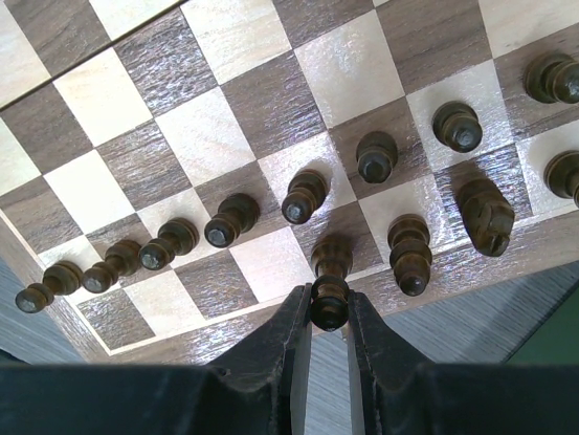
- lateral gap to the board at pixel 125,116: Left 8 cm
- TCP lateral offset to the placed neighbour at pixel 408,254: Right 3 cm
